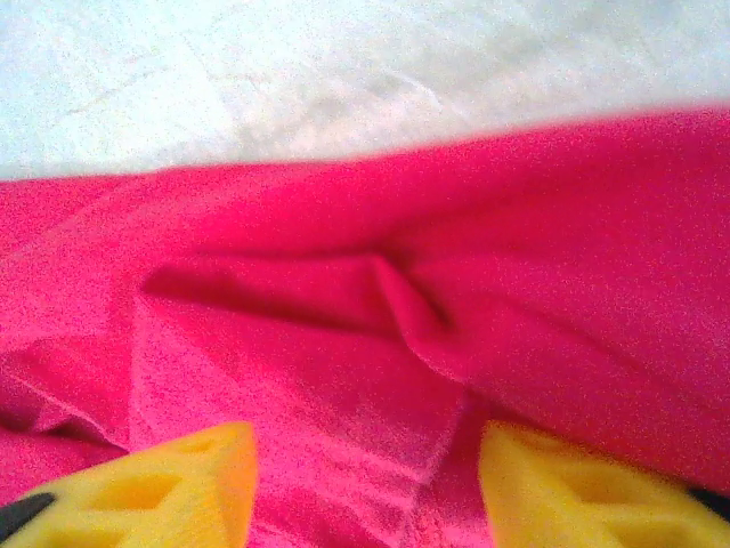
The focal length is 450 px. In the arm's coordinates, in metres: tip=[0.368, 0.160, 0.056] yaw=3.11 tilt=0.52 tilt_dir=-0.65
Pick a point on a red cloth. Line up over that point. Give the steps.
Red cloth: pixel (363, 308)
Going straight down, the gripper lands at: (390, 417)
Offset right in the picture ≈ -0.009 m
Offset up in the picture ≈ 0.024 m
Picture right, in the arm's axes = (cos(yaw), sin(yaw)) = (cos(3.11), sin(3.11)) = (-1.000, 0.032)
Picture up, in the arm's axes = (-sin(yaw), cos(yaw)) = (-0.032, -1.000)
Move = offset right × picture right + offset up × picture up = -0.009 × (-1.000, 0.032) + 0.024 × (-0.032, -1.000) = (0.008, -0.024) m
Target = tip + move = (0.368, 0.160) + (0.008, -0.024) = (0.376, 0.136) m
Distance to move = √(0.008² + (-0.024)²) = 0.025 m
Lined up to begin with (within 0.02 m)? 0.025 ≥ 0.02, so no
